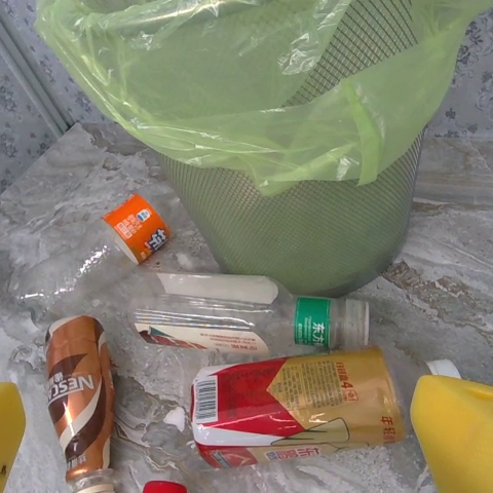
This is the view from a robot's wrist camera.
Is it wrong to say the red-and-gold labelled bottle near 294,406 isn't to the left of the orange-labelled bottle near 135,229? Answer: no
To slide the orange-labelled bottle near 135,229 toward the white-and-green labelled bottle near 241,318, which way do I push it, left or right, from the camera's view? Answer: right
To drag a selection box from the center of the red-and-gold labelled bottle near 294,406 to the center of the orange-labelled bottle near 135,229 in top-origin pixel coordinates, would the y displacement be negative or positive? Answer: negative
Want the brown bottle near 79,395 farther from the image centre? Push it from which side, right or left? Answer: right
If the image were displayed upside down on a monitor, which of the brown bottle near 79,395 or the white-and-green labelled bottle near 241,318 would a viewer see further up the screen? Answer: the brown bottle
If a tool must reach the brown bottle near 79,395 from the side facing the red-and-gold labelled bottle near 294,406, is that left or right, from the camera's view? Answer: right
